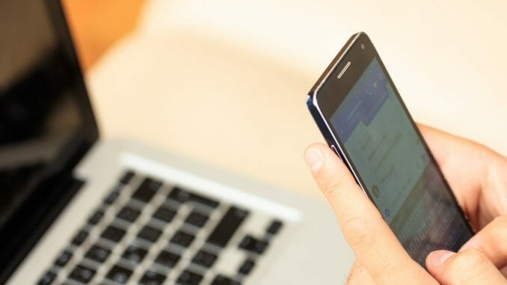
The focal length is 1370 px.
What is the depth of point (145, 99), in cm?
96.9
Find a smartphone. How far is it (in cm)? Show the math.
Pixel: (385, 150)
Edges: (335, 58), (447, 249)
Apparent size = √((447 − 335)² + (249 − 58)²) = 221 px
Real size ≈ 11.1 cm
Depth = focal length × real size / apparent size = 1370 × 11.1 / 221 = 68.8 cm
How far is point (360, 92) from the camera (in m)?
0.671
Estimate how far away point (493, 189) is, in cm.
76.1
